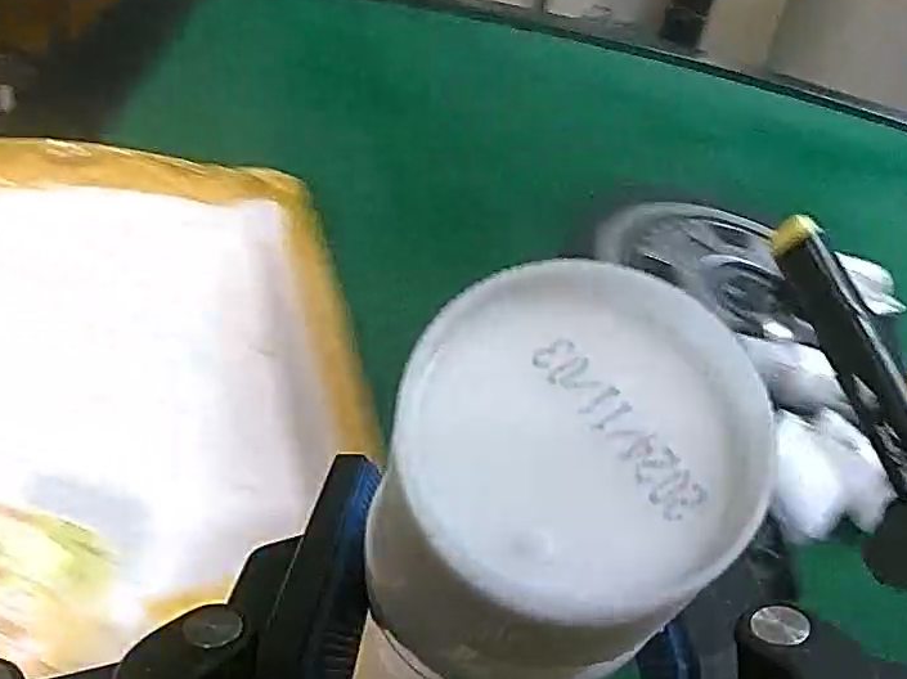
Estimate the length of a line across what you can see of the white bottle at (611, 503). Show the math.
Real size ≈ 3.1 cm
Endpoints: (387, 452), (756, 536)
Size in the image = √((756 − 387)² + (536 − 452)²) = 378 px
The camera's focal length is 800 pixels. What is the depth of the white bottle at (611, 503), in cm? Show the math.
Distance from the camera = focal length × real size / size in the image = 800 × 3.1 / 378 = 6.6 cm
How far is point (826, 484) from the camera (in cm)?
30.0
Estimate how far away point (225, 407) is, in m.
0.294
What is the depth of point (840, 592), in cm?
29.2
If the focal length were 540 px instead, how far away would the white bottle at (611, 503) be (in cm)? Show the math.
Distance from the camera = focal length × real size / size in the image = 540 × 3.1 / 378 = 4.4 cm
